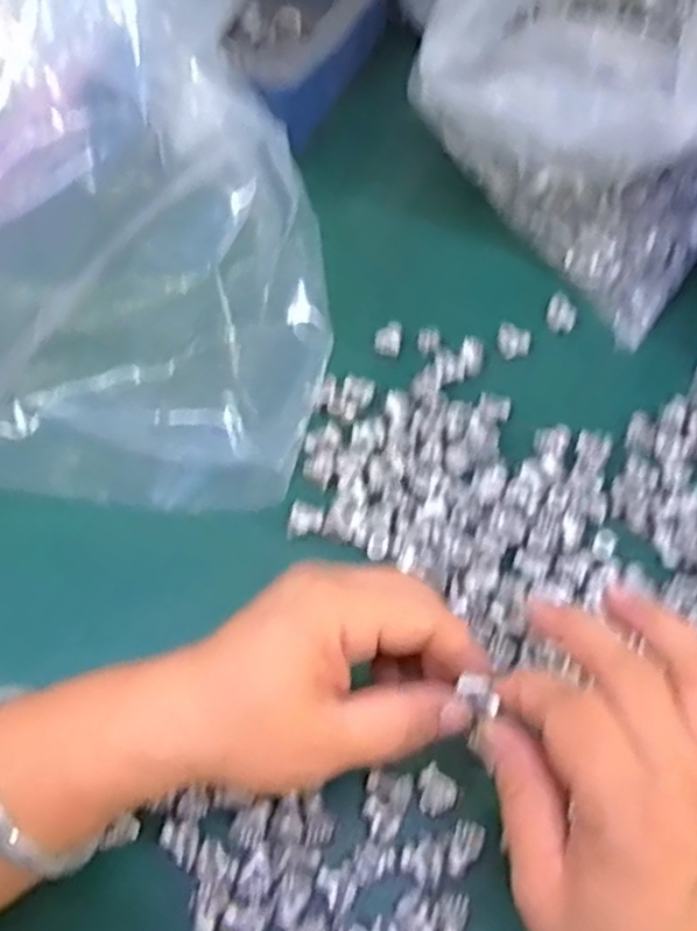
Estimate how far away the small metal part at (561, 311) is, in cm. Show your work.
Endpoints: (561, 293), (561, 334)
Actual size: about 2.4 cm
Size in the image = 334 - 293 = 41 px
Focal length: about 800 px
Depth = focal length * actual size / size in the image = 800 * 2.4 / 41 = 46.8 cm
